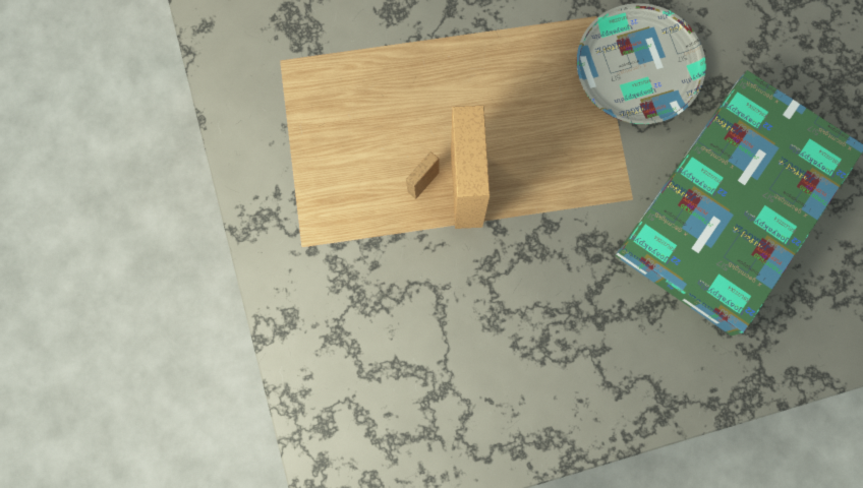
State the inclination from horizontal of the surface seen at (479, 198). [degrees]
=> 88 deg
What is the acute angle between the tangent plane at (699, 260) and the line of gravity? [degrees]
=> 90 deg
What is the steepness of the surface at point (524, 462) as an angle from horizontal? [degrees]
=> 0 deg
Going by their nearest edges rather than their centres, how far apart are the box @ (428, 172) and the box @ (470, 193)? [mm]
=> 14 millimeters
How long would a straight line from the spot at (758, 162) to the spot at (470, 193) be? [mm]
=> 334 millimeters
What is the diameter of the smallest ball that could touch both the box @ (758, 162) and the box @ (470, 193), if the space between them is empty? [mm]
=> 148 millimeters
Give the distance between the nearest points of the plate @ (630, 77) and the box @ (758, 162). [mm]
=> 27 millimeters
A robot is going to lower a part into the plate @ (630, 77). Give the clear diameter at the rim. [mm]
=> 139 millimeters
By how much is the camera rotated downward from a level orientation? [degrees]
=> 79 deg
